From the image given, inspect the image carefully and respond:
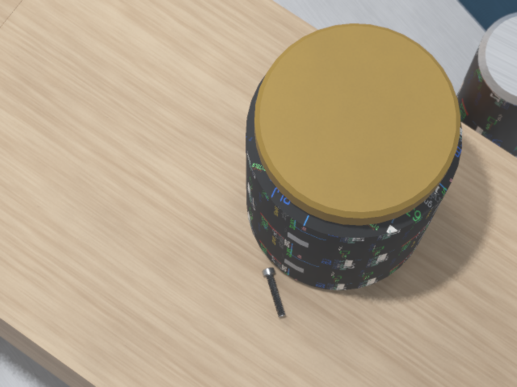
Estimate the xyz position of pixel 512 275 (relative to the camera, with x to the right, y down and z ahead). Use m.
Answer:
(0.123, 0.040, 0.634)

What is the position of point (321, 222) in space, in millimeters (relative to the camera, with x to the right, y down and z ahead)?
(25, 12, 522)

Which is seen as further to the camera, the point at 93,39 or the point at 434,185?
the point at 93,39

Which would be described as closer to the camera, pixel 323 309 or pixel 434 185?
pixel 434 185

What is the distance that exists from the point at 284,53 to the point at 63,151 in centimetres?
16.9

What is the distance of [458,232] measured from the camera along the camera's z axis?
0.639 metres

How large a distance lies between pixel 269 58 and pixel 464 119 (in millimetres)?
290

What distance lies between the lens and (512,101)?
0.834 m

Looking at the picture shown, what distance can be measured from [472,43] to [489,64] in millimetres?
138

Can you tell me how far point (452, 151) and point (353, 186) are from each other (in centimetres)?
4.2

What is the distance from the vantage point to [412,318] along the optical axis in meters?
0.628

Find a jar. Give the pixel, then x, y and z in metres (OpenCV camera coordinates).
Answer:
[349, 154], at (0.036, -0.015, 0.512)

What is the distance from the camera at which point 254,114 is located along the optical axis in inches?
20.39

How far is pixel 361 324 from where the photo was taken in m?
0.627

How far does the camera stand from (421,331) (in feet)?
2.054

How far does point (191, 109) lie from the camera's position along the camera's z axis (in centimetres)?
65.6

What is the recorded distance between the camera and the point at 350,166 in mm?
510

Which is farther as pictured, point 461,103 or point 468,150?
point 461,103
